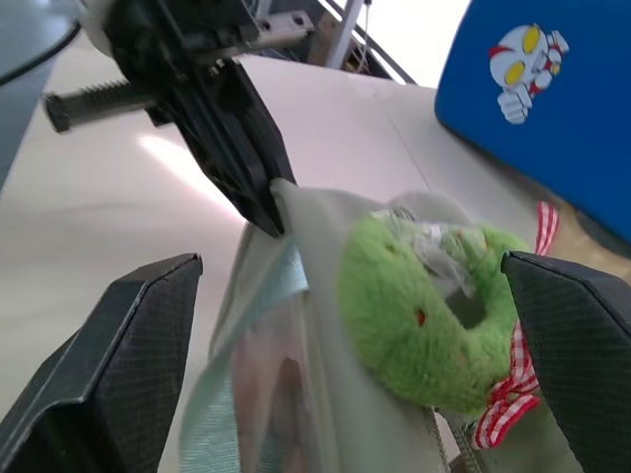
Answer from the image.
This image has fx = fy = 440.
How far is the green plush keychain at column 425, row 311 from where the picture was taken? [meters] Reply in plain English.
Measured from the camera, the green plush keychain at column 425, row 311 is 0.101 m away.
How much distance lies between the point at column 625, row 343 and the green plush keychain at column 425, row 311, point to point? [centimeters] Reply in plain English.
A straight line from the point at column 625, row 343 to the green plush keychain at column 425, row 311 would be 4.3 cm long.
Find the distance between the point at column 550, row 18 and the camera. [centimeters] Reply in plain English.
The range from the camera to the point at column 550, row 18 is 47.9 cm.
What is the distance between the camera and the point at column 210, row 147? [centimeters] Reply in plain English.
The distance from the camera to the point at column 210, row 147 is 17.7 cm.
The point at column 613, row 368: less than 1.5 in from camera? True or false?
False.
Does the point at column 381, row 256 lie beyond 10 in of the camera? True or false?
False.
